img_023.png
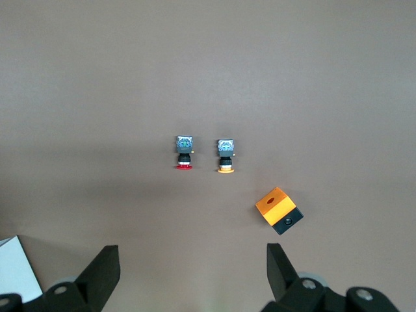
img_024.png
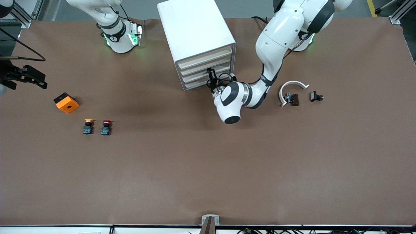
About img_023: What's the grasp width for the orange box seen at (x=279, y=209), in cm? Around 7.2 centimetres
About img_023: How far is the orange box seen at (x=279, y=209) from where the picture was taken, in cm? Around 55.5 centimetres
